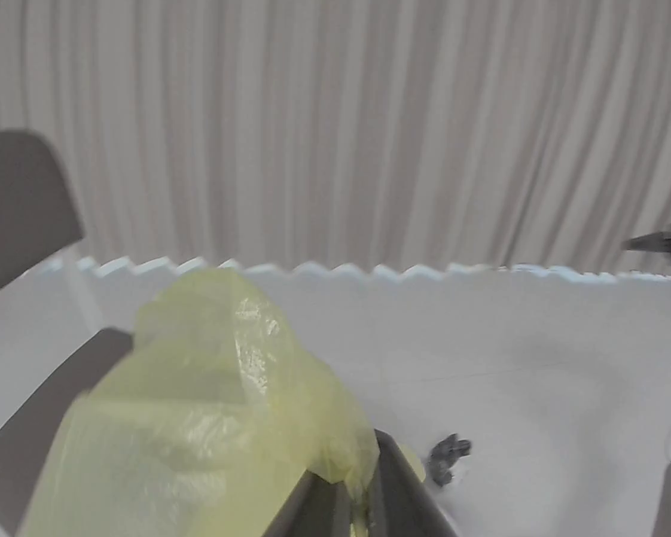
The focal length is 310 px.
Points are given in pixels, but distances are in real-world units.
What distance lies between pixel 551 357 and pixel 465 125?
1068 millimetres

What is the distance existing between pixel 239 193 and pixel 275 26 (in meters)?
0.709

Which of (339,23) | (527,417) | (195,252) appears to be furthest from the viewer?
(195,252)

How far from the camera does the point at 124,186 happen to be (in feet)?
4.103

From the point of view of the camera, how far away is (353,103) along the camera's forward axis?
1.158 meters

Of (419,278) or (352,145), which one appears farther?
(419,278)

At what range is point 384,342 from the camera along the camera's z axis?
1.141 metres

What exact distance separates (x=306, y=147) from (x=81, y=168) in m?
1.068

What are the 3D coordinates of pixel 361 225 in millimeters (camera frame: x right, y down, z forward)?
(120, -202, 1425)

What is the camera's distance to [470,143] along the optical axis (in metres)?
1.250

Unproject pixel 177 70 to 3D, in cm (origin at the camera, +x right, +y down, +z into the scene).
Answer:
(-65.2, -81.0, 105.6)

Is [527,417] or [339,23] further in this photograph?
[339,23]

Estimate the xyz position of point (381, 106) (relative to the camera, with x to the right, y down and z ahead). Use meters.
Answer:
(0.182, -0.666, 1.168)

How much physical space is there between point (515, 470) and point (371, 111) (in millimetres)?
1386

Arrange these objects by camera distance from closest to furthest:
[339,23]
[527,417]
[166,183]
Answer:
[527,417], [339,23], [166,183]

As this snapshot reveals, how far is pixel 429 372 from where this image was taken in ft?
3.350

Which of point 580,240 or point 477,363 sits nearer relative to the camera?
point 477,363

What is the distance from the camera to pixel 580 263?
162.9 cm

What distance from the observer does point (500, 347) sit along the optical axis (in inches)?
44.89

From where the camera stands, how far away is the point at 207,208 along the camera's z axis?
4.317 feet

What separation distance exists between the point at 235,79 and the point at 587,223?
6.557ft

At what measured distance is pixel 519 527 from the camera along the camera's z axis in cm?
56.5

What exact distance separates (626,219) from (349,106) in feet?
6.044
